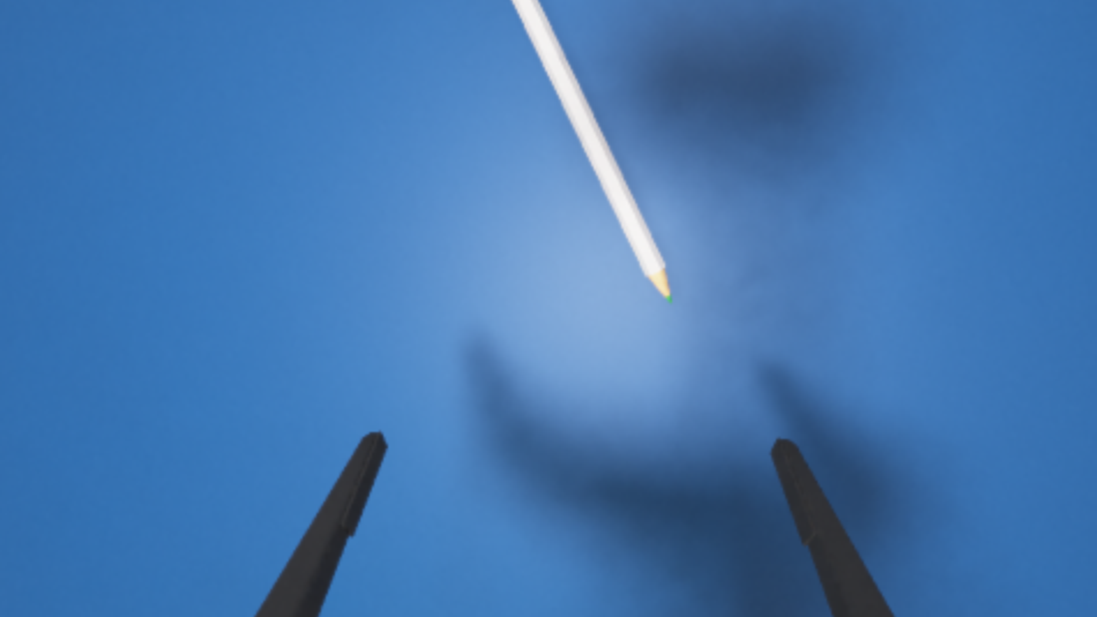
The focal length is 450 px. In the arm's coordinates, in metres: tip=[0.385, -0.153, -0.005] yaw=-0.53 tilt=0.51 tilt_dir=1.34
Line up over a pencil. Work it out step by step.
Pencil: pixel (578, 112)
Spot straight below the gripper: (601, 375)
Offset right in the image ≈ -0.009 m
Offset up in the image ≈ 0.088 m
Image right, in the arm's axes = (cos(yaw), sin(yaw)) = (cos(-0.53), sin(-0.53)) = (0.863, -0.506)
Image up, in the arm's axes = (-sin(yaw), cos(yaw)) = (0.506, 0.863)
Move = offset right × image right + offset up × image up = -0.009 × (0.863, -0.506) + 0.088 × (0.506, 0.863) = (0.037, 0.080) m
New position = tip + move = (0.385, -0.153) + (0.037, 0.080) = (0.422, -0.073) m
Distance to move = √(0.037² + 0.080²) = 0.088 m
Lined up before moving (within 0.02 m)? 0.088 ≥ 0.02, so no
